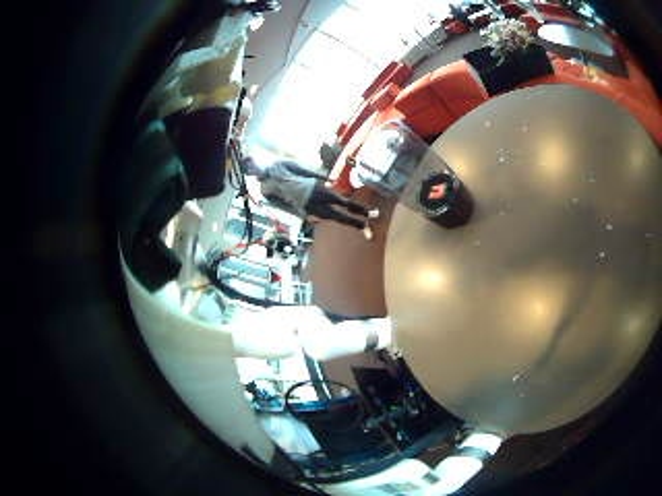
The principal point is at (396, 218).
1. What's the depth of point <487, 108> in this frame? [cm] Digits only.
39.0
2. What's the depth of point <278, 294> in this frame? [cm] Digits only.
301.3
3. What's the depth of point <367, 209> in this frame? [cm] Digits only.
222.8
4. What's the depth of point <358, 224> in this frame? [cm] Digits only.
215.1
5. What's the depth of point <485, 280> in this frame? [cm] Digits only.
27.7
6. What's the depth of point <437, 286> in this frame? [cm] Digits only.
35.1
